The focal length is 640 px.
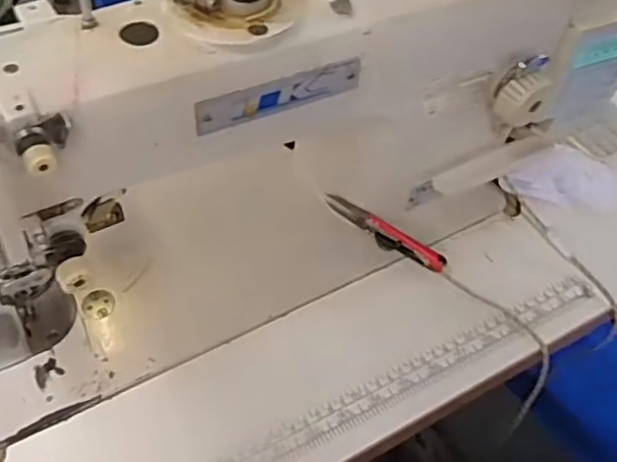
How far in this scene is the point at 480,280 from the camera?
0.532 meters

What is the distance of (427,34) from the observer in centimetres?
40.4

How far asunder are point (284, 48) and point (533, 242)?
1.012 ft

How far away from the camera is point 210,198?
1.795 feet

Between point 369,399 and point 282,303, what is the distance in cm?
9.6

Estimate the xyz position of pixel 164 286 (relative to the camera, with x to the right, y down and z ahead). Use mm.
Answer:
(-113, 43, 495)

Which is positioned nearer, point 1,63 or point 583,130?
point 1,63

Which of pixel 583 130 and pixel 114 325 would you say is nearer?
pixel 114 325

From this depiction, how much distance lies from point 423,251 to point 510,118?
0.122 m

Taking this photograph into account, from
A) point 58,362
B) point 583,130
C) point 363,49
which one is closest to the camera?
point 363,49

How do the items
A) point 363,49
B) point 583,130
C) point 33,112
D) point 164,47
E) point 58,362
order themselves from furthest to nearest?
point 583,130 > point 58,362 > point 363,49 > point 164,47 > point 33,112

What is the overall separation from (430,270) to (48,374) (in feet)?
0.980

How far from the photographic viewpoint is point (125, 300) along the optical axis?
0.484m

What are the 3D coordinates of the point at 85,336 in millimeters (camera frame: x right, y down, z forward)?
(-165, 78, 463)

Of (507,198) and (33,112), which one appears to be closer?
(33,112)

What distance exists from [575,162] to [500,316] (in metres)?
0.175

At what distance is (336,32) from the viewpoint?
36.6cm

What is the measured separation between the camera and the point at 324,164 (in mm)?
570

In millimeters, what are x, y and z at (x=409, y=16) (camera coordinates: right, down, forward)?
(61, -129, 388)

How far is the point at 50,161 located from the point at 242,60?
11.7 cm

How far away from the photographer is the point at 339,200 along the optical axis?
0.548m

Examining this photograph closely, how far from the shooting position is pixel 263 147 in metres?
0.586

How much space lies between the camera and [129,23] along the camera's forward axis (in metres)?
0.337
